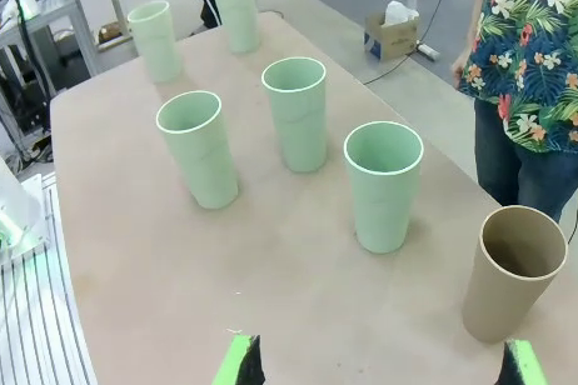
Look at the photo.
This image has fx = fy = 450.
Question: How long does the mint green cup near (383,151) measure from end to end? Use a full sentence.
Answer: The physical length of the mint green cup near (383,151) comes to roughly 6.7 in.

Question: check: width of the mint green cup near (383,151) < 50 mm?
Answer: No

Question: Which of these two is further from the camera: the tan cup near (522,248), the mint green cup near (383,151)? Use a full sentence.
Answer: Of the two, the tan cup near (522,248) and the mint green cup near (383,151), the farther is the mint green cup.

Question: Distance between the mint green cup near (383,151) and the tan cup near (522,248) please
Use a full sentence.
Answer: In the real scene, the mint green cup near (383,151) and the tan cup near (522,248) are separated by 7.8 in, point to point.

